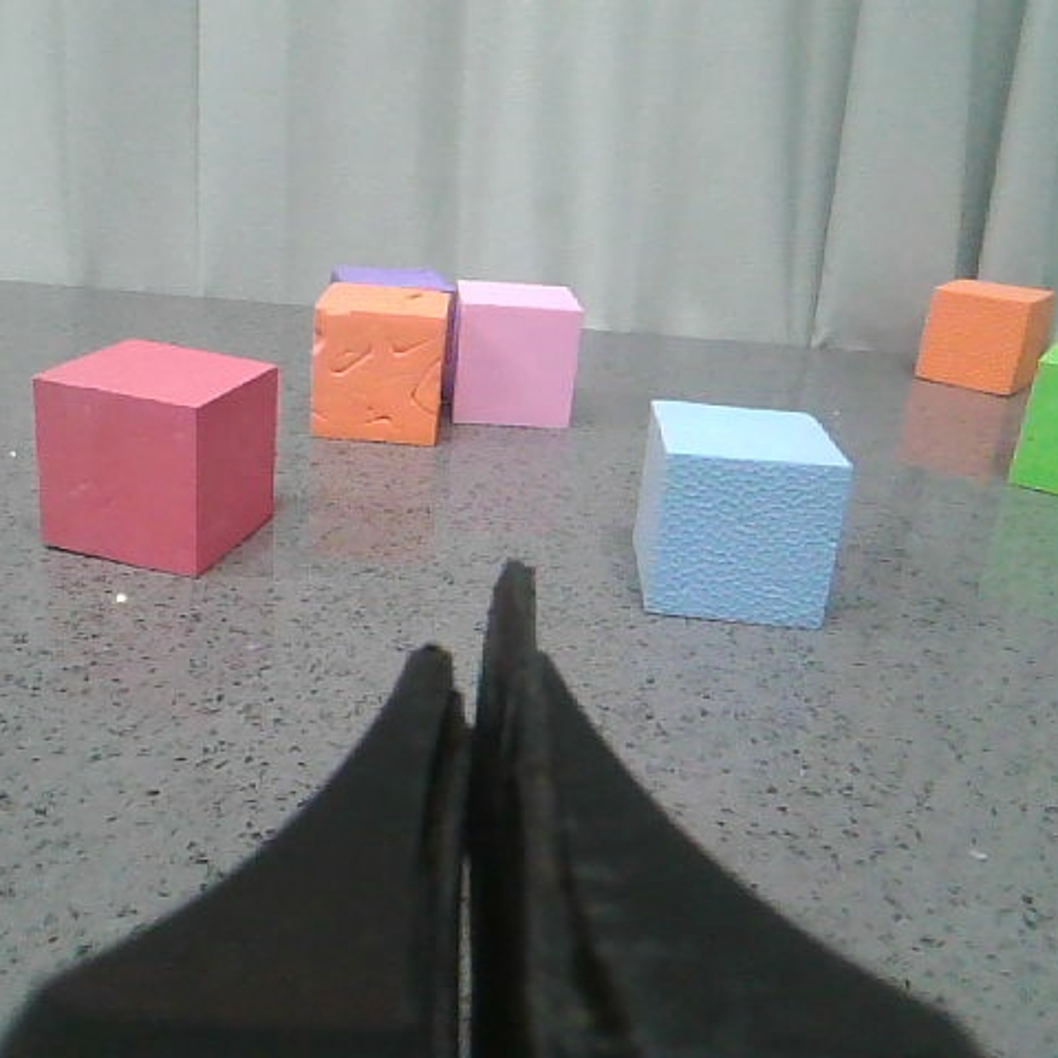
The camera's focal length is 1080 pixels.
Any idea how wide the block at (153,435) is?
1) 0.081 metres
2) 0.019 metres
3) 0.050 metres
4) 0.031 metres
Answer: 1)
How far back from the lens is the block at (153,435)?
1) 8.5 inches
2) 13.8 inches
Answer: 2)
